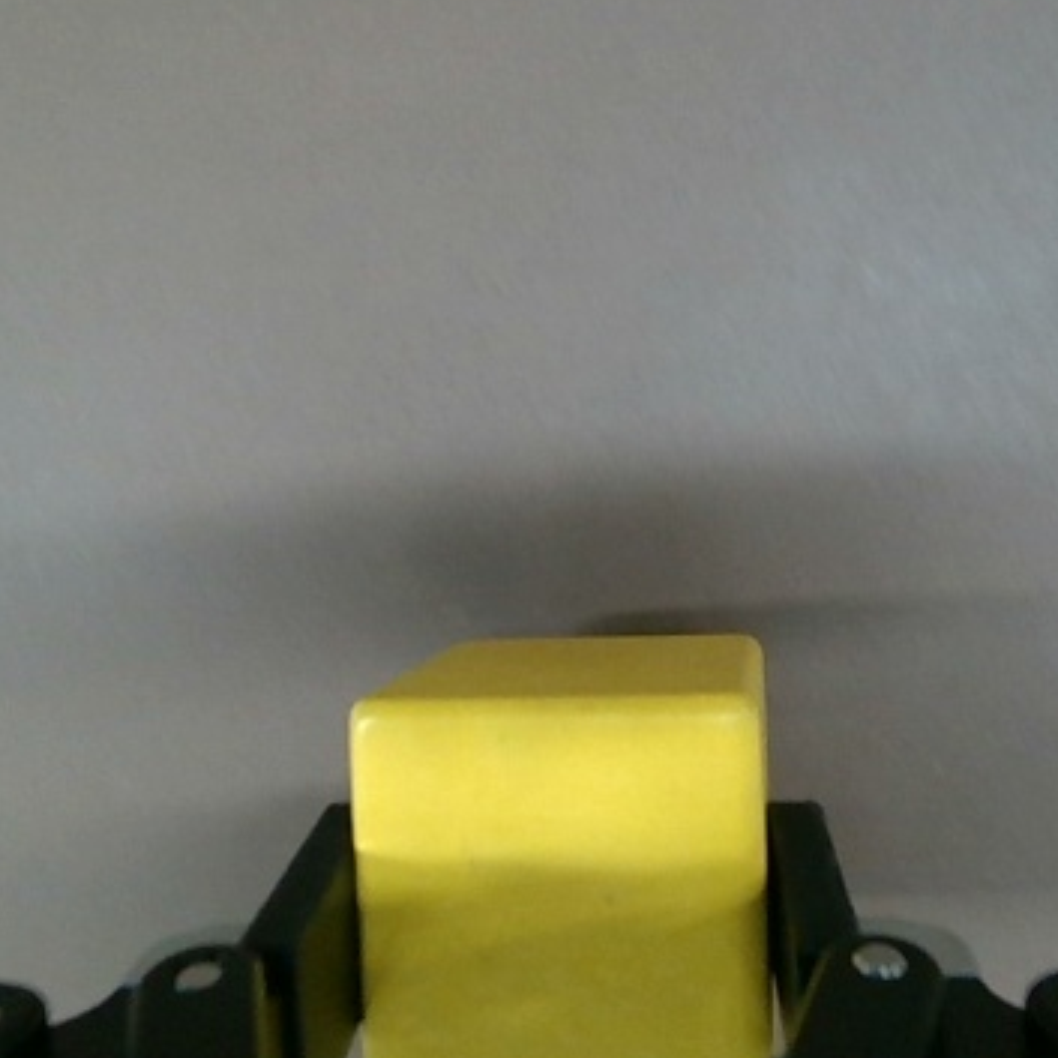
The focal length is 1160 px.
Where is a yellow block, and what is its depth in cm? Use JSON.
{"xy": [558, 792], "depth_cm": 13.4}
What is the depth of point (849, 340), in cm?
19.2
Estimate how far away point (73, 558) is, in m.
0.205
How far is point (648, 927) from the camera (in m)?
0.134
